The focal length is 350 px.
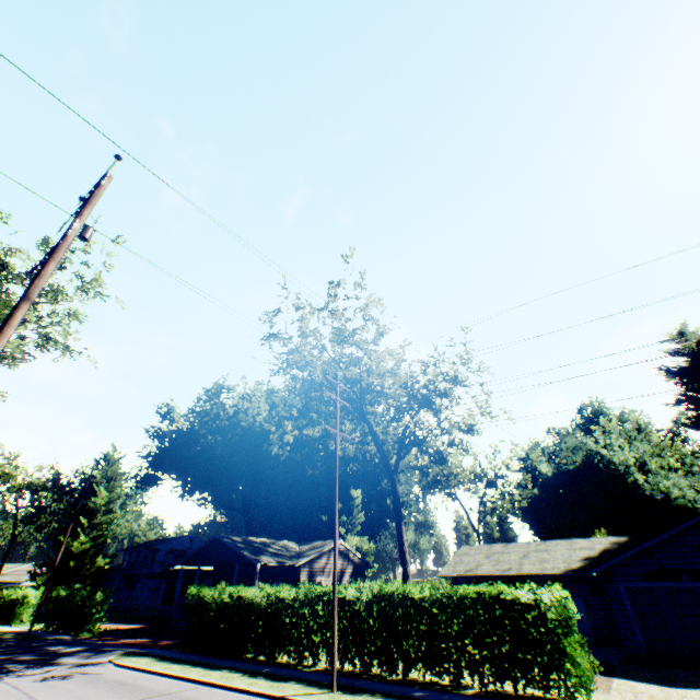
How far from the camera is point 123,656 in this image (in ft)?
57.2

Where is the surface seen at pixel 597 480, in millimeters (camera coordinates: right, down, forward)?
(31542, 16641, 44562)

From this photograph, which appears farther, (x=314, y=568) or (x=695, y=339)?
(x=695, y=339)

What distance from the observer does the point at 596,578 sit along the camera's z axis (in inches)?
852

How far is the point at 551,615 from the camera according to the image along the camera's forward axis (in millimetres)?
10922

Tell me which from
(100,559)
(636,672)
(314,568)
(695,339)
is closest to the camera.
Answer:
(636,672)

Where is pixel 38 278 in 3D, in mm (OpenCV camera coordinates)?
(-6324, -1456, 7113)

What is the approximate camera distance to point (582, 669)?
10625mm

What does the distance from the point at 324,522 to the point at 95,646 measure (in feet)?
114

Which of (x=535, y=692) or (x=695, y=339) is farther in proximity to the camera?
(x=695, y=339)

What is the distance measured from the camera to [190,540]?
60656 mm

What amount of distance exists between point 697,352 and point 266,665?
43.0 meters

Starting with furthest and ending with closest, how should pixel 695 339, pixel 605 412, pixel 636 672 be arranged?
pixel 605 412 → pixel 695 339 → pixel 636 672

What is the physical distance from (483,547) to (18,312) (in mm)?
33645

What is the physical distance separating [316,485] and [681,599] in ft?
162

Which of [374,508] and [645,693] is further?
[374,508]

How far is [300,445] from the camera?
5662 centimetres

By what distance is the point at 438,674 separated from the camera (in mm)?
12016

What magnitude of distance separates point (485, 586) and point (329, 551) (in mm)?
25374

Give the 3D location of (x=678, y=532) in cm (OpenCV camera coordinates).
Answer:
(1604, 889, 1708)

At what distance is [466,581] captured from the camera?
83.7ft

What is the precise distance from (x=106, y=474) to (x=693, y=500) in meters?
69.3

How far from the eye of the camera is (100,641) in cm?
2284
